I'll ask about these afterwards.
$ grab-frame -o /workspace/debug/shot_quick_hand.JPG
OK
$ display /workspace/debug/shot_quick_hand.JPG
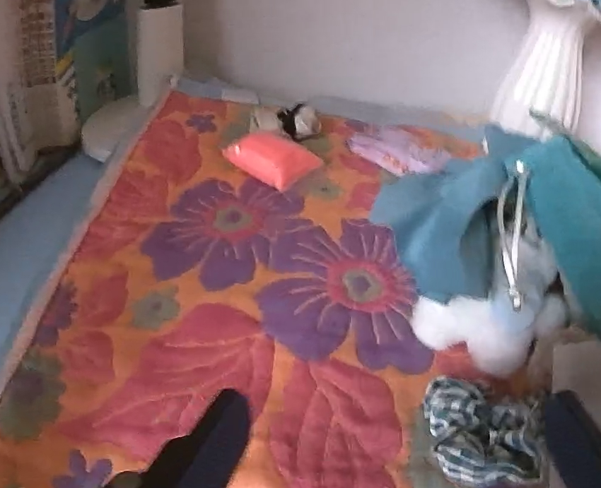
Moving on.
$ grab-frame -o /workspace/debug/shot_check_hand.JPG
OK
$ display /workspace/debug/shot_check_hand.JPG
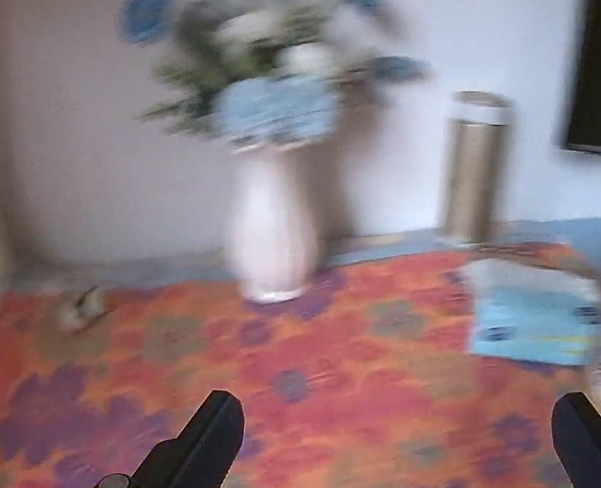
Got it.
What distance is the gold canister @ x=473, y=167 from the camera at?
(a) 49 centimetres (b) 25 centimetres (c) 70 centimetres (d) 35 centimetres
a
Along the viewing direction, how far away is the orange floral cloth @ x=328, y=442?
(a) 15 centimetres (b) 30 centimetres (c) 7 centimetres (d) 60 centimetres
b
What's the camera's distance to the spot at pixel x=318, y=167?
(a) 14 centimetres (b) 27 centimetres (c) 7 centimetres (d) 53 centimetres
d
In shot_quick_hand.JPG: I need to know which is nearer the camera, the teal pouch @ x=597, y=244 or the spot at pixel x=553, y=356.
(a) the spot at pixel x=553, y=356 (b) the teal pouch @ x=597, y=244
a
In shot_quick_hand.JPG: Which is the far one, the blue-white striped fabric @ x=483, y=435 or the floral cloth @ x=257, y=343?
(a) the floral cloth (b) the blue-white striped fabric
a
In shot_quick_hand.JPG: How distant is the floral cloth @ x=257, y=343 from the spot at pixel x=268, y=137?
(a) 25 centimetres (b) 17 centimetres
b
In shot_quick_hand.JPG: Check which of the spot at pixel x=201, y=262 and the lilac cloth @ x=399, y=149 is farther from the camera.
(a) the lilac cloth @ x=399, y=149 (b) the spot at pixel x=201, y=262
a
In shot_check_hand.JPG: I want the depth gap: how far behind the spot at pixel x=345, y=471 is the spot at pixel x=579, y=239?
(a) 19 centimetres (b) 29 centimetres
b
